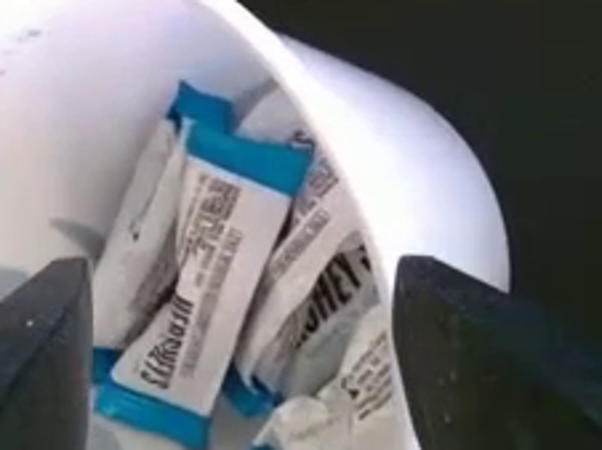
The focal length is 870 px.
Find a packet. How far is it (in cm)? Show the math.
Position in the image: (161, 392)
Endpoints: (152, 429), (251, 142)
Size in pixels = sqrt((251 - 152)^2 + (429 - 142)^2) = 304 px
True size: about 8.0 cm
Depth = focal length * true size / size in pixels = 870 * 8.0 / 304 = 22.9 cm
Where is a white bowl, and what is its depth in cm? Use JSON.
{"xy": [35, 54], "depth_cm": 19.7}
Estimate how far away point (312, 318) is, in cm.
22.1
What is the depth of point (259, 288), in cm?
21.4
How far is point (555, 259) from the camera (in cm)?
21.7
